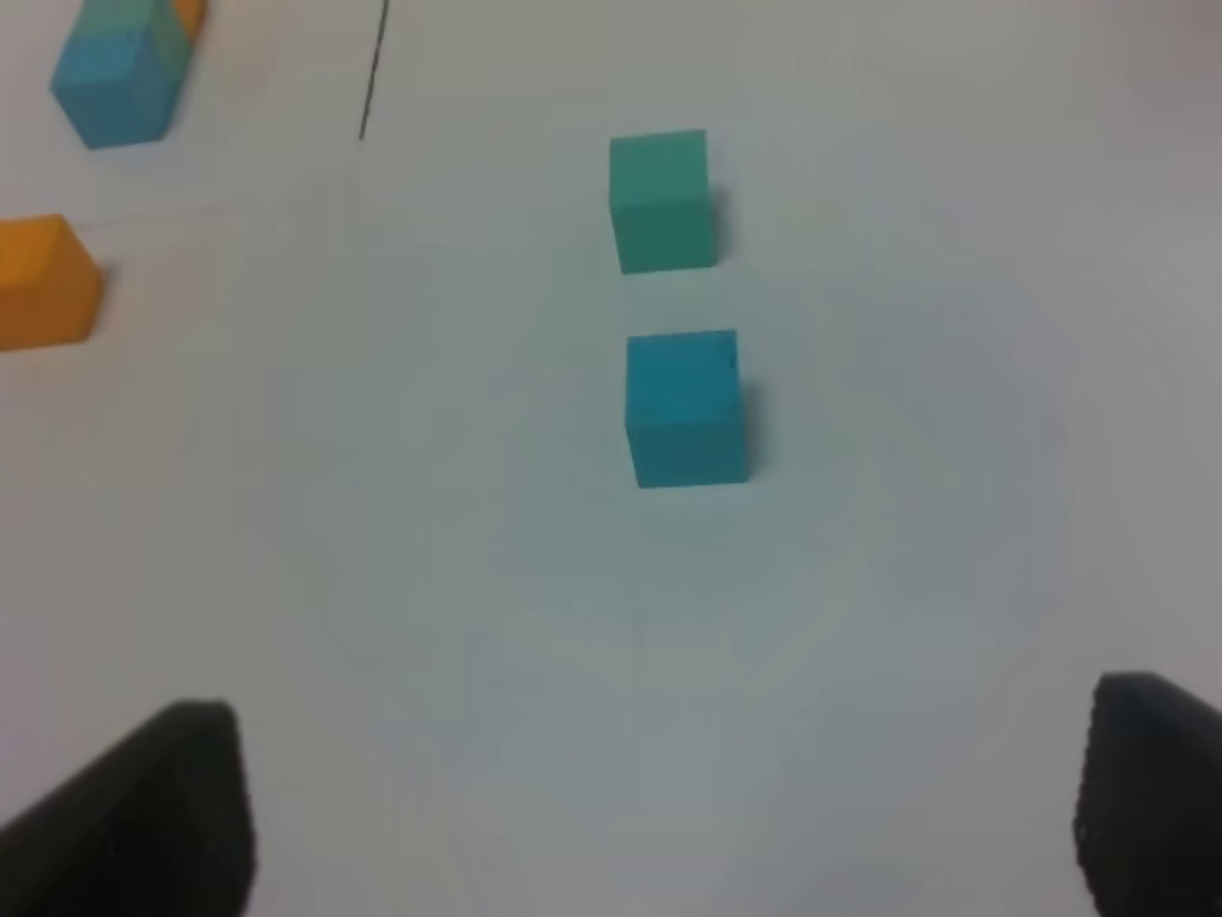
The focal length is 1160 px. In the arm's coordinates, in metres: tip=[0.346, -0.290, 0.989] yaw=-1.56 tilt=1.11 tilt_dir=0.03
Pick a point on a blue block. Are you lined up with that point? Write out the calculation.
Blue block: pixel (684, 419)
Going straight down, the gripper lands: below the image
Offset right in the image ≈ 0.020 m
Offset up in the image ≈ 0.198 m
Image right, in the arm's axes = (cos(yaw), sin(yaw)) = (cos(-1.56), sin(-1.56)) = (0.011, -1.000)
Image up, in the arm's axes = (-sin(yaw), cos(yaw)) = (1.000, 0.011)
Move = offset right × image right + offset up × image up = 0.020 × (0.011, -1.000) + 0.198 × (1.000, 0.011) = (0.198, -0.018) m
Goal = tip + move = (0.346, -0.290) + (0.198, -0.018) = (0.544, -0.308) m
Distance to move = √(0.198² + (-0.018)²) = 0.199 m
Lined up (within 0.02 m)? 0.199 ≥ 0.02, so no
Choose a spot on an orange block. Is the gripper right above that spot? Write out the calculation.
Orange block: pixel (48, 272)
Going straight down, the gripper lands: below the image
Offset right in the image ≈ -0.213 m
Offset up in the image ≈ 0.291 m
Image right, in the arm's axes = (cos(yaw), sin(yaw)) = (cos(-1.56), sin(-1.56)) = (0.011, -1.000)
Image up, in the arm's axes = (-sin(yaw), cos(yaw)) = (1.000, 0.011)
Move = offset right × image right + offset up × image up = -0.213 × (0.011, -1.000) + 0.291 × (1.000, 0.011) = (0.289, 0.216) m
Goal = tip + move = (0.346, -0.290) + (0.289, 0.216) = (0.635, -0.074) m
Distance to move = √(0.289² + 0.216²) = 0.361 m
Lined up (within 0.02 m)? 0.361 ≥ 0.02, so no
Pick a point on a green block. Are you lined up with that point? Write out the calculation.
Green block: pixel (659, 170)
Going straight down, the gripper lands: below the image
Offset right in the image ≈ 0.018 m
Offset up in the image ≈ 0.319 m
Image right, in the arm's axes = (cos(yaw), sin(yaw)) = (cos(-1.56), sin(-1.56)) = (0.011, -1.000)
Image up, in the arm's axes = (-sin(yaw), cos(yaw)) = (1.000, 0.011)
Move = offset right × image right + offset up × image up = 0.018 × (0.011, -1.000) + 0.319 × (1.000, 0.011) = (0.319, -0.014) m
Goal = tip + move = (0.346, -0.290) + (0.319, -0.014) = (0.665, -0.304) m
Distance to move = √(0.319² + (-0.014)²) = 0.319 m
Lined up (within 0.02 m)? 0.319 ≥ 0.02, so no
